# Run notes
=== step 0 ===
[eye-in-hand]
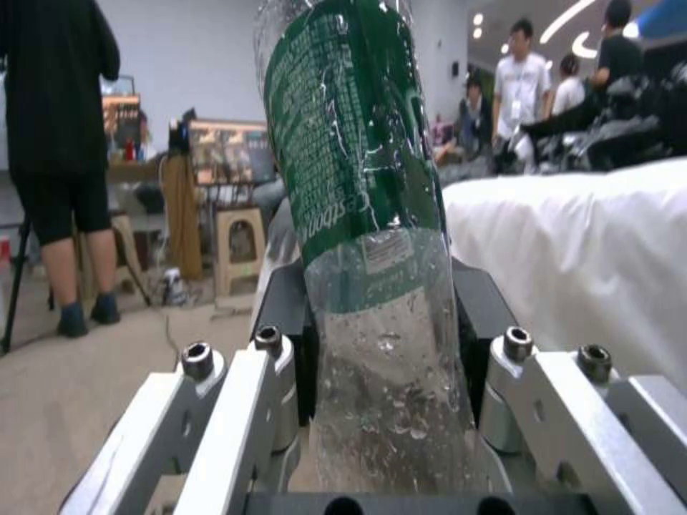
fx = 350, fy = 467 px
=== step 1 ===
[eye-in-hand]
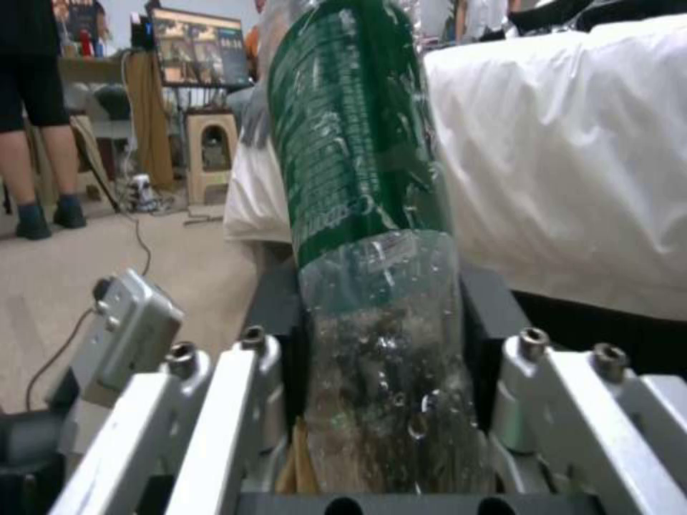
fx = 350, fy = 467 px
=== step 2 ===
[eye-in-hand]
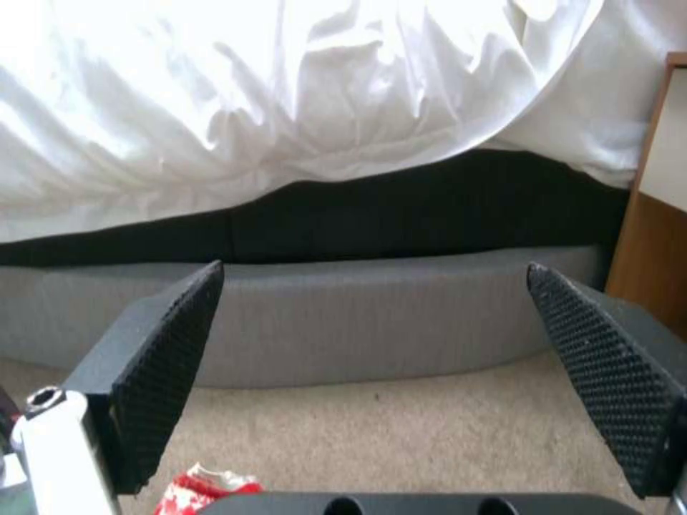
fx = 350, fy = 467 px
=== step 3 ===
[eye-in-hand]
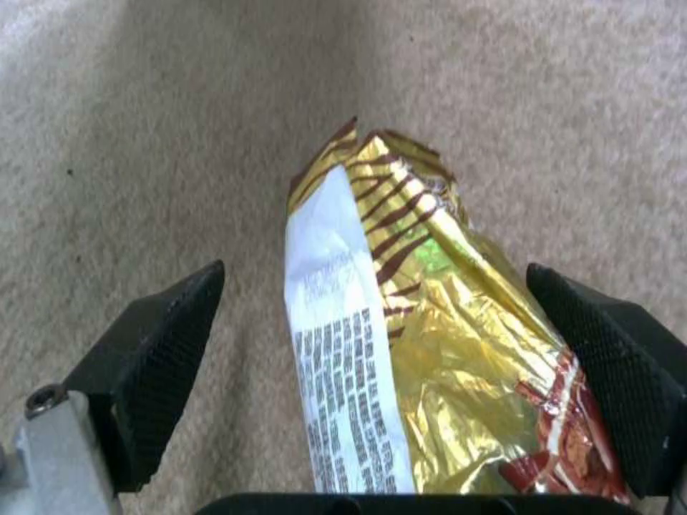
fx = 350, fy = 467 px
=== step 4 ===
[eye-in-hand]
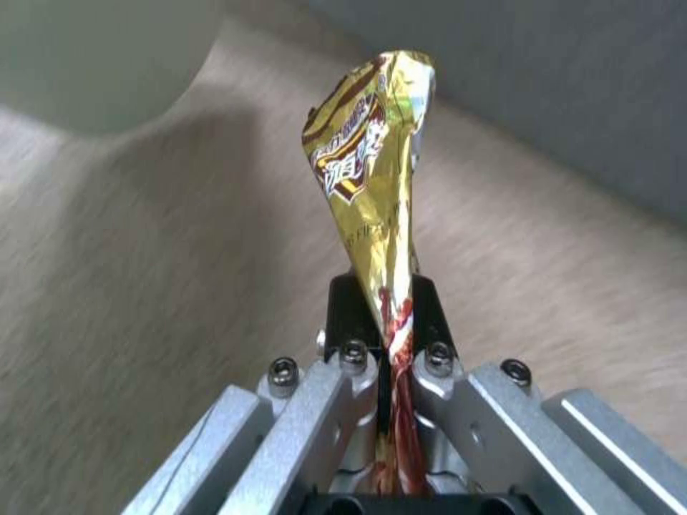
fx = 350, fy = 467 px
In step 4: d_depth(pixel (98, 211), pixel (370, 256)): 0.12 metres.
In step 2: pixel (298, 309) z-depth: 0.49 metres.
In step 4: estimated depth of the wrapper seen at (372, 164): 0.11 metres.
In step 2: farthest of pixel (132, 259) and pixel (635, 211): Pixel (132, 259).
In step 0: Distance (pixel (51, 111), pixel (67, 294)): 0.67 metres.
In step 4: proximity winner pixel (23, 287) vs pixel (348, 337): Pixel (348, 337).
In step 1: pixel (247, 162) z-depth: 0.97 metres.
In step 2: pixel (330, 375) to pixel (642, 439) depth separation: 0.46 metres.
